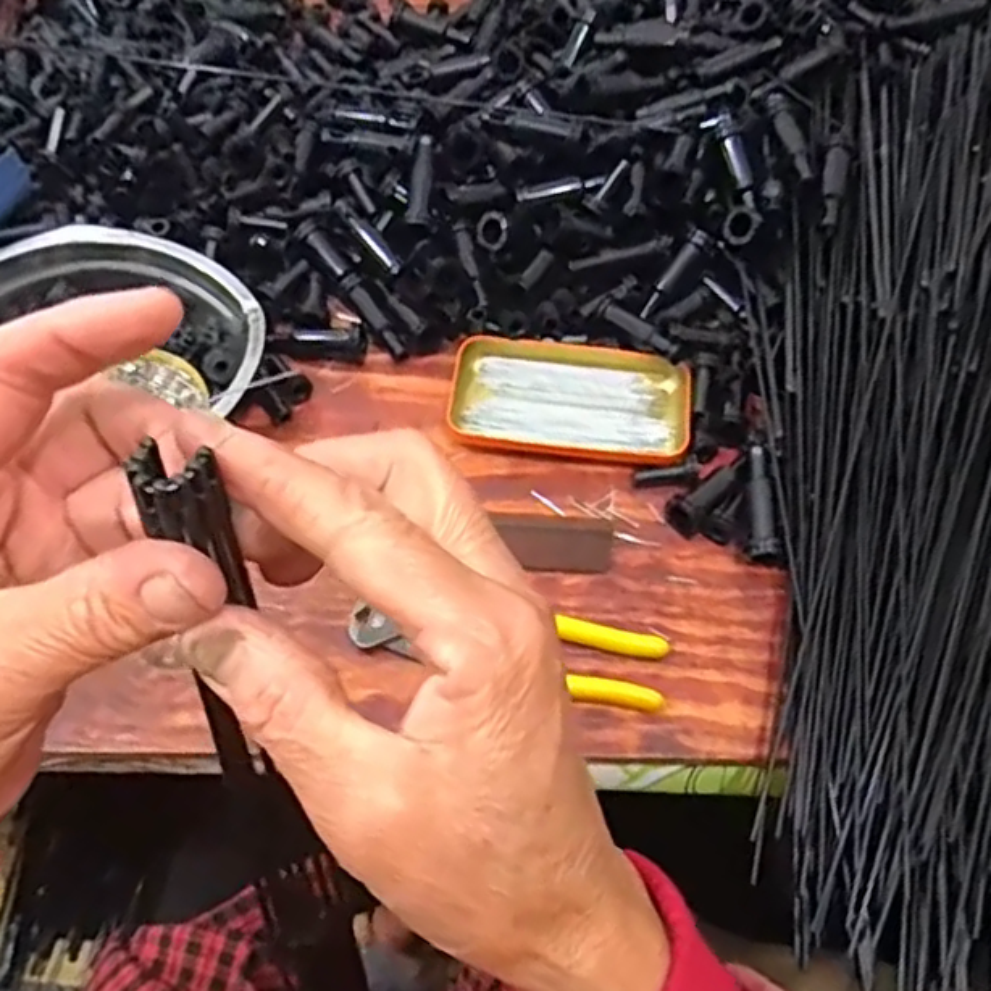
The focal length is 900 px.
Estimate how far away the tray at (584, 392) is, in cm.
55.2
